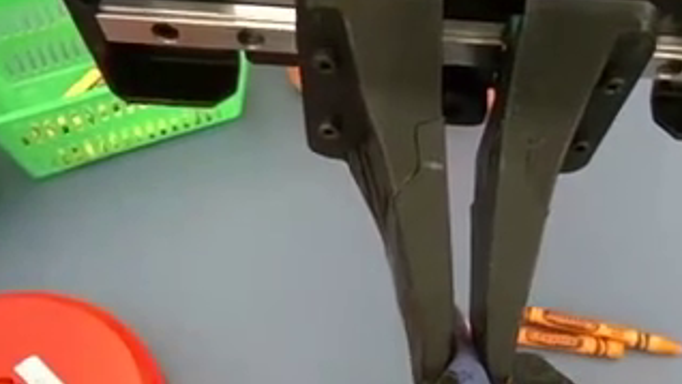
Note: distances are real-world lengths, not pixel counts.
Query: need distance the spot at pixel [350, 71] to the spot at pixel [399, 260]
Result: around 4.0 cm
Query: depth from camera for the spot at pixel [215, 91]
Result: around 19.6 cm
Query: How far are the spot at pixel [558, 194] and the spot at pixel [436, 26] from each other?
Result: around 28.1 cm
Query: Estimate depth: the spot at pixel [436, 26].
Result: around 14.2 cm
Query: Need depth of the spot at pixel [558, 194] from the camera.
Result: around 39.9 cm
